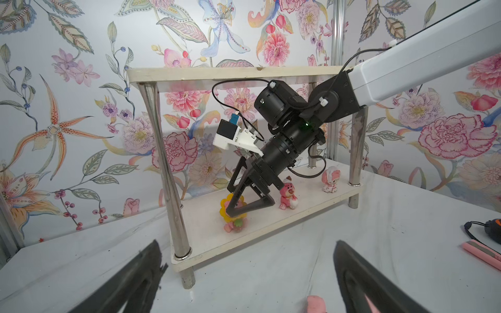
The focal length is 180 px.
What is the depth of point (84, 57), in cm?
47.8
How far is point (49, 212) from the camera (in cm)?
50.5
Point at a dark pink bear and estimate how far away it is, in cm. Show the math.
Location: (288, 193)
Opposite edges: (288, 207), (289, 176)
Span in pixels = sqrt((289 - 288)^2 + (207 - 176)^2) = 31 px
Physical span ≈ 6.7 cm
Distance = focal length * physical span / span in pixels = 180 * 6.7 / 31 = 38.9 cm
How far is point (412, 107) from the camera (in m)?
0.622
